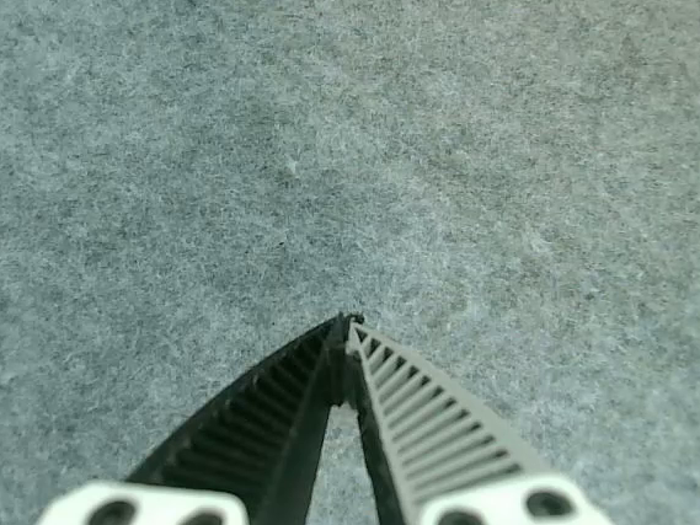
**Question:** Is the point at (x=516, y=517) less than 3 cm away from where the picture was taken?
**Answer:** Nope.

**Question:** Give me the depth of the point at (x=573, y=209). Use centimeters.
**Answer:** 18.9

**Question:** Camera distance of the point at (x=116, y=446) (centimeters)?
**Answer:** 17.2

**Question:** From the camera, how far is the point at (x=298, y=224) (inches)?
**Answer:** 7.4

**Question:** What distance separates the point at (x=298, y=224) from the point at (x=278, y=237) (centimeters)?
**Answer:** 0.8

